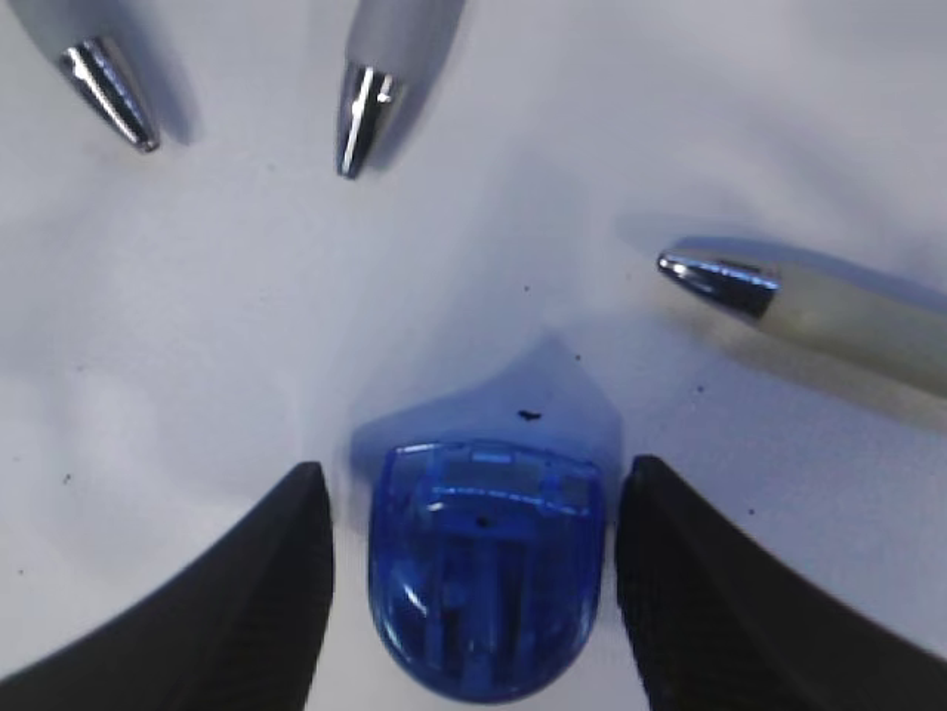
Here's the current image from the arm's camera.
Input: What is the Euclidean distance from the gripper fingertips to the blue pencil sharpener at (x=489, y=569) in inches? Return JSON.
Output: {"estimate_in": 0.6}
